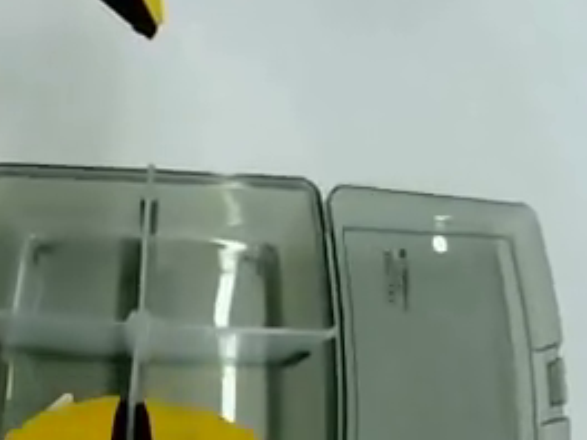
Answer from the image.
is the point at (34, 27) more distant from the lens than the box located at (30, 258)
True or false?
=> True.
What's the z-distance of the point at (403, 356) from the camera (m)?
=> 0.164 m.
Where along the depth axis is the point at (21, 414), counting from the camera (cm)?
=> 13.9 cm.
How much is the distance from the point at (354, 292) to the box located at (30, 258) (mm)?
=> 125 mm.
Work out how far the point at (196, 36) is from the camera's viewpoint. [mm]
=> 244 mm.
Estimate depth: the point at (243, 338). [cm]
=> 13.5 cm.
